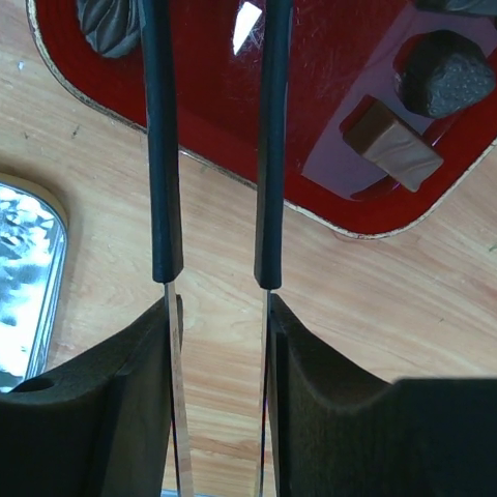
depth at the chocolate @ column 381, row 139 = 7 in
